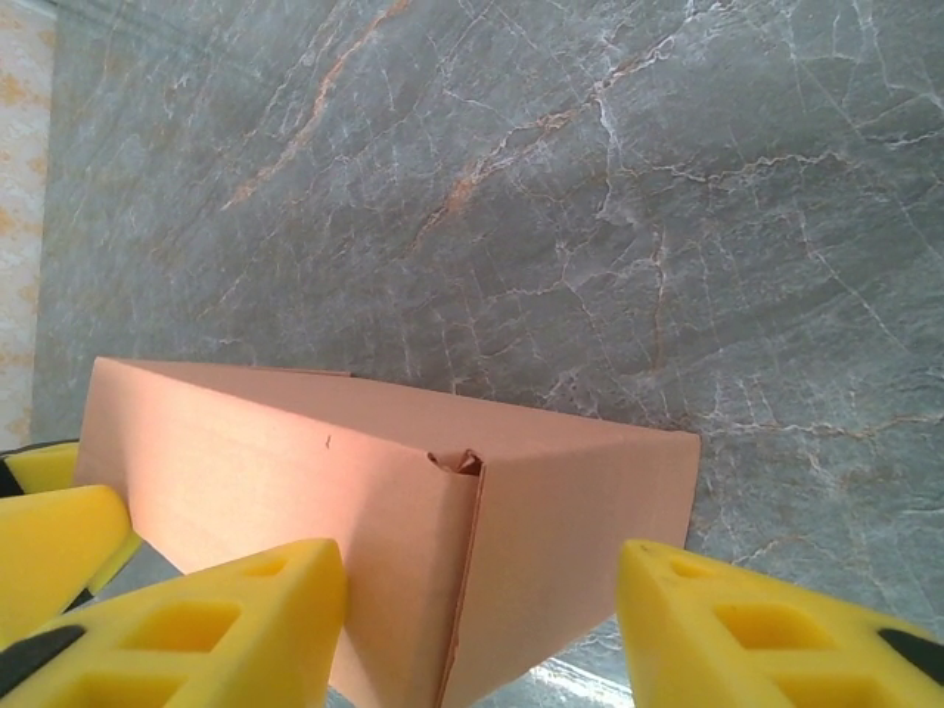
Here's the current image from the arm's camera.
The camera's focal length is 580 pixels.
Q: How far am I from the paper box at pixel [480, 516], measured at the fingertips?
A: It measures 1.4 centimeters.
